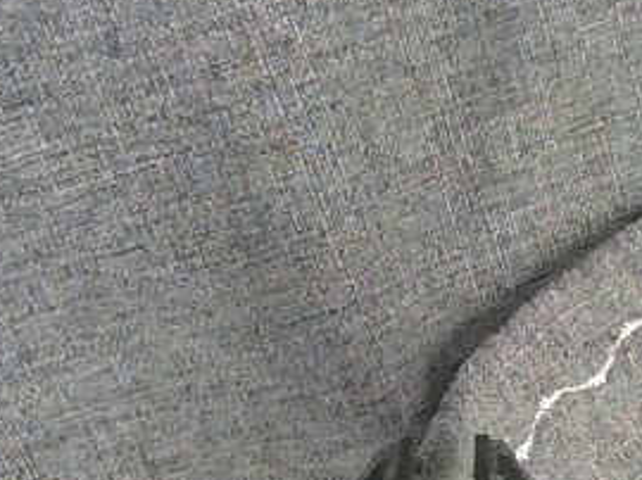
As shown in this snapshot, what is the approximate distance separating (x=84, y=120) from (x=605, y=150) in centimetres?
9.4

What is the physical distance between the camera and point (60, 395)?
0.178 meters

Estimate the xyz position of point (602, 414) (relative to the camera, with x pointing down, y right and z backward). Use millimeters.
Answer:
(35, 56, -178)

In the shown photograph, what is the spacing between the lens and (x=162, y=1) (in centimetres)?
17.2

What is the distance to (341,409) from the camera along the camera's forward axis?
0.584 feet

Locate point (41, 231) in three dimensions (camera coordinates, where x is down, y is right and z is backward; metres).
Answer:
(-0.001, -0.049, -0.175)

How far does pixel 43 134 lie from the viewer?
17.4cm

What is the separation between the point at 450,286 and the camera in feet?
0.577

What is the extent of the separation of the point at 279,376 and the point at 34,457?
0.157ft

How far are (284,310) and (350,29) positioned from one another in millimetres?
52

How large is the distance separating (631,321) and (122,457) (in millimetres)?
101

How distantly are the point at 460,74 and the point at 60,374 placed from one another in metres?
0.092

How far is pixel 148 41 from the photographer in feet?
0.566

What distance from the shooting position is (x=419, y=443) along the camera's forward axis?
178 mm

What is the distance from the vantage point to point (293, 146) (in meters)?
0.174

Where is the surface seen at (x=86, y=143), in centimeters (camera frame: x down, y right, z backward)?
(-1.6, -4.0, -17.4)

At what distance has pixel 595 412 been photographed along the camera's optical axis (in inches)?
7.00
